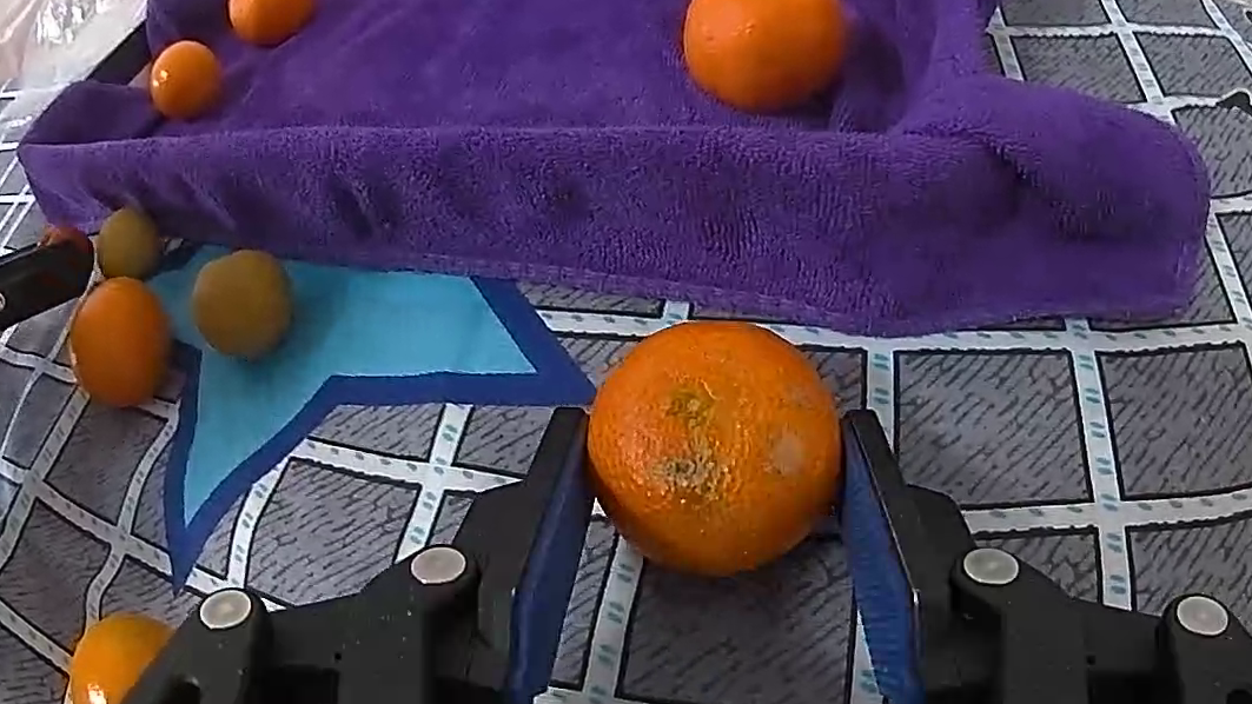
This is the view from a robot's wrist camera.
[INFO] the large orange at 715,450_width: 4 cm
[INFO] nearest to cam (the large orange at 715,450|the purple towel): The large orange
